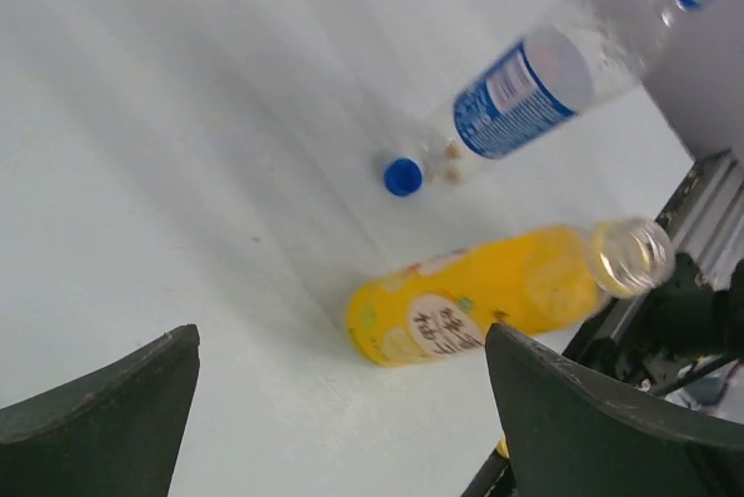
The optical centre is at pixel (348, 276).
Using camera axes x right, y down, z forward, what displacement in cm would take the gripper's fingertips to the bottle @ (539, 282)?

(8.6, -1.5, 6.6)

